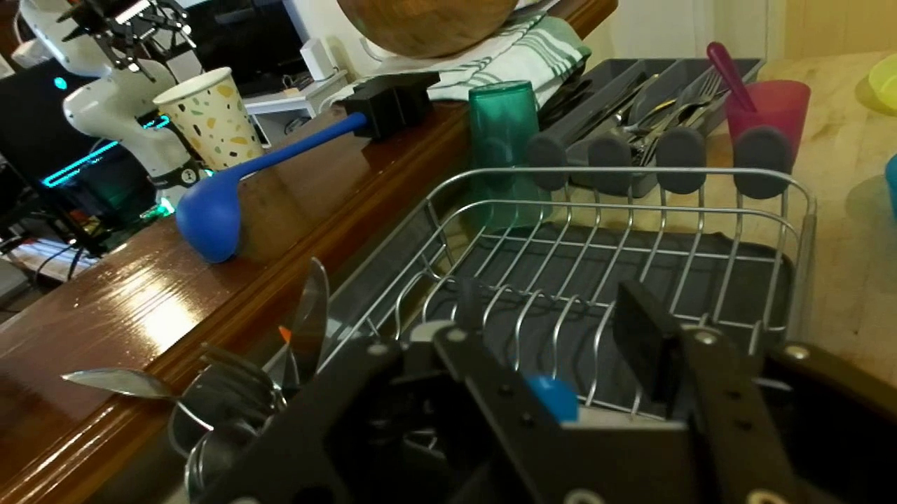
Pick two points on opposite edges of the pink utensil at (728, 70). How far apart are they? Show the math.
Real span ≈ 9.0 cm
Opposite edges: (710, 42), (754, 112)
Span in pixels = √((754 - 710)² + (112 - 42)²) = 83 px
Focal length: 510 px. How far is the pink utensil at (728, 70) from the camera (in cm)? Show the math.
Depth = focal length · real span / span in pixels = 510 · 9.0 / 83 = 55.3 cm
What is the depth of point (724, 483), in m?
0.07
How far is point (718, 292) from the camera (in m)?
0.40
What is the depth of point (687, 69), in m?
0.77
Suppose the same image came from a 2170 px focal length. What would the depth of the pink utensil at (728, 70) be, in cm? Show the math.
Depth = focal length · real span / span in pixels = 2170 · 9.0 / 83 = 235.3 cm
